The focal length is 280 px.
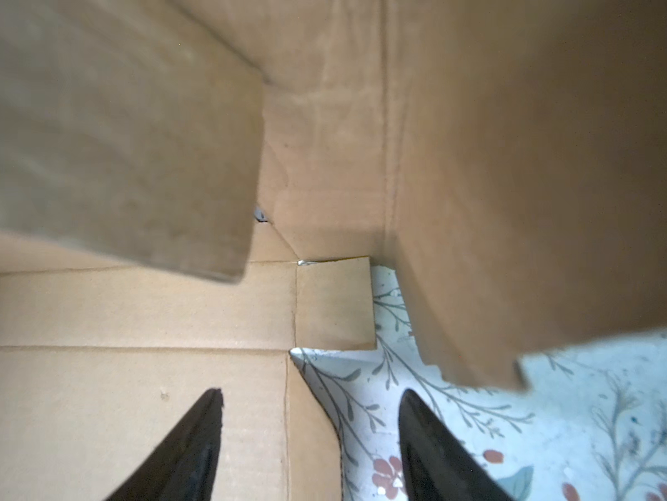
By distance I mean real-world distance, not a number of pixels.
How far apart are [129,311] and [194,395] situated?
0.07 meters

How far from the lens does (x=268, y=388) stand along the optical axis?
160mm

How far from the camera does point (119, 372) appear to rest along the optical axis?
0.17 m

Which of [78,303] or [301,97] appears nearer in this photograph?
[301,97]

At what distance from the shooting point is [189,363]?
0.554 ft

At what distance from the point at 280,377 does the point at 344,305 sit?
0.175ft

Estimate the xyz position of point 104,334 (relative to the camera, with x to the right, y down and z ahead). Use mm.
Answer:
(-157, 54, 180)

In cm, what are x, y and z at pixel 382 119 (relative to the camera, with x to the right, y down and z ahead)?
(1.2, -3.2, 7.3)

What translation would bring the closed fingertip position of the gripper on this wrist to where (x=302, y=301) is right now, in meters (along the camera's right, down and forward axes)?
(-0.010, -0.020, 0.070)

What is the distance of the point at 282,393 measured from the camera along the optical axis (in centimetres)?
15.8

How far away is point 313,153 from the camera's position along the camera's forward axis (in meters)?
0.09

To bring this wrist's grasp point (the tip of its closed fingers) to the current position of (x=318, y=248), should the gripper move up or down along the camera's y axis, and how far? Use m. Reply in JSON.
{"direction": "up", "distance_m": 0.050}

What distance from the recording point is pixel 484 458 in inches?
5.57

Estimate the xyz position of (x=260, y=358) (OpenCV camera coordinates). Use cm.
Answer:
(-4.4, 5.9, 16.3)

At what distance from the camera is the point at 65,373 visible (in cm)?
18.1

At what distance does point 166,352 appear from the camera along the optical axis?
0.564 feet

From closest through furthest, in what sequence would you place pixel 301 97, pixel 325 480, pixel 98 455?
pixel 301 97 → pixel 325 480 → pixel 98 455

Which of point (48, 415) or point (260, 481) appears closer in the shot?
point (260, 481)

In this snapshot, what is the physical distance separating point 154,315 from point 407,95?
19.0 centimetres

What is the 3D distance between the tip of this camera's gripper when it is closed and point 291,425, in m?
0.07

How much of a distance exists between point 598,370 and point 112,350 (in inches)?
10.67

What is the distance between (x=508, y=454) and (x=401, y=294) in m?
0.08

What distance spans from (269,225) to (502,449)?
5.78 inches

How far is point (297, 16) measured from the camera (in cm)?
5.0

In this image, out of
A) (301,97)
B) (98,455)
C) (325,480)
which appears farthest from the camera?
(98,455)

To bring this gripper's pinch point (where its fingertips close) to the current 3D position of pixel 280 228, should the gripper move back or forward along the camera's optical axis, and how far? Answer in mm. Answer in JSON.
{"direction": "forward", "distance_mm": 36}

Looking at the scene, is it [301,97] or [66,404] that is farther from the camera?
[66,404]
